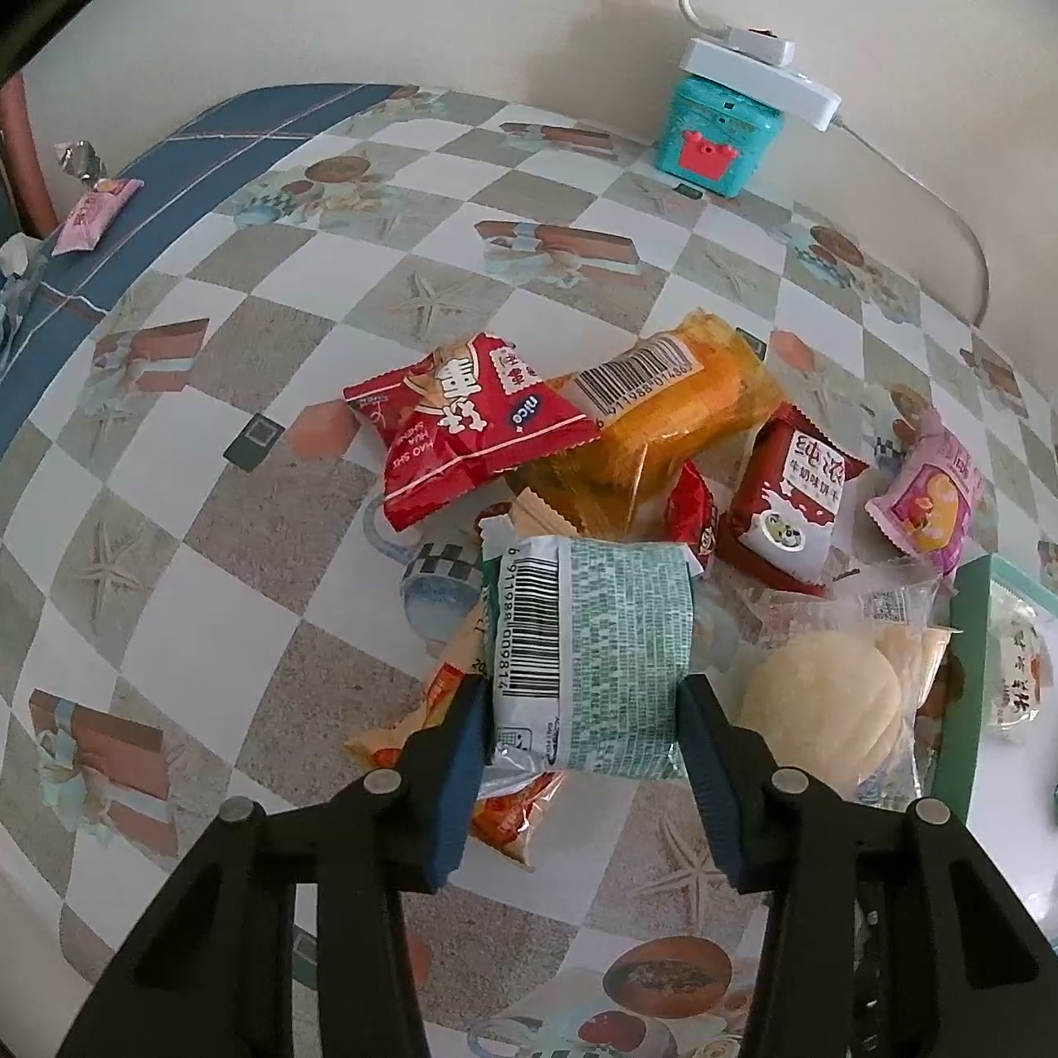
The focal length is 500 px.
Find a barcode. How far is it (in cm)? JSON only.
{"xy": [530, 618], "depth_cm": 11.5}
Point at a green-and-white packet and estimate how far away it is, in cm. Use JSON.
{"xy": [588, 644], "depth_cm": 11.6}
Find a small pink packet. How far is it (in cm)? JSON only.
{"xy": [923, 512], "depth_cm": 19.6}
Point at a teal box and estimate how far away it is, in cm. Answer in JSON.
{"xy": [714, 141], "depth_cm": 26.3}
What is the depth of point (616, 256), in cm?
25.1
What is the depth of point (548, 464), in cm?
18.1
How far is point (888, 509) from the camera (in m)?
0.202
